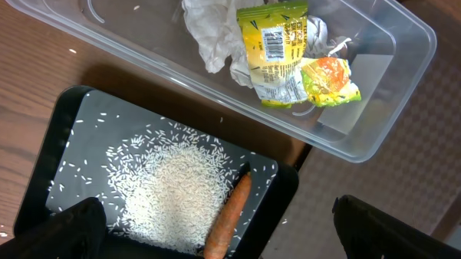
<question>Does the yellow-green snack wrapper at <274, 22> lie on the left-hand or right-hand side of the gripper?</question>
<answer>right</answer>
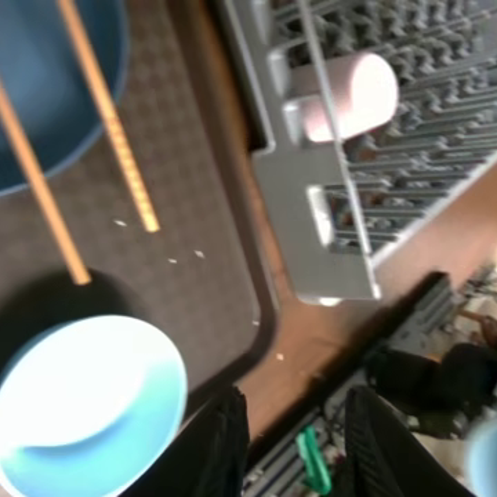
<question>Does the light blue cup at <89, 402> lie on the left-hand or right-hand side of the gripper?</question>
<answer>left</answer>
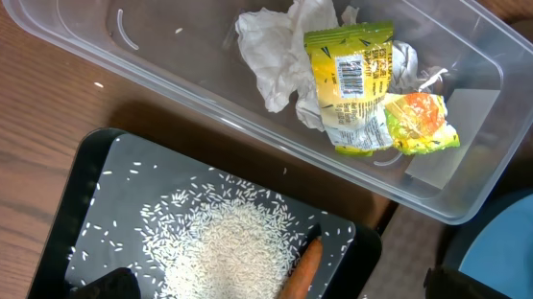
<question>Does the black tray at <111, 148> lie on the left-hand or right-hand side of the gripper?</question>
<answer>left</answer>
